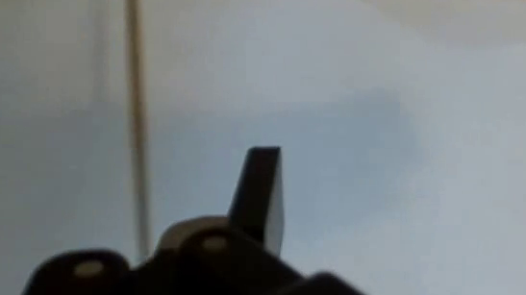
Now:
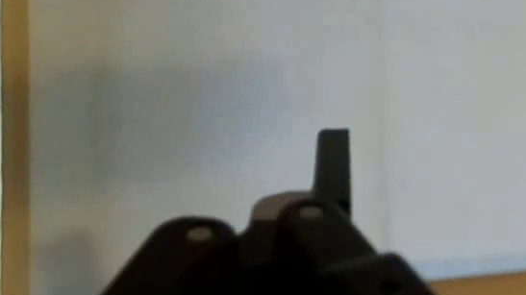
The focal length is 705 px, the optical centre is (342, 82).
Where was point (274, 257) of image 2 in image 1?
on the gripper
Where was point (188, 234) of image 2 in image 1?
on the gripper
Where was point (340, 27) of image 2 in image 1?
out of view
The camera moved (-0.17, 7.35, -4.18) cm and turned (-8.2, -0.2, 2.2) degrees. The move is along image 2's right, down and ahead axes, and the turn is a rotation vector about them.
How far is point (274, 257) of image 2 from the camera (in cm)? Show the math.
Same point in image 1: it moves with the camera, so can't triangulate
Estimated depth ~ 11.9 cm
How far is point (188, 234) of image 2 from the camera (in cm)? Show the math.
Same point in image 1: it moves with the camera, so can't triangulate
Estimated depth ~ 11.4 cm
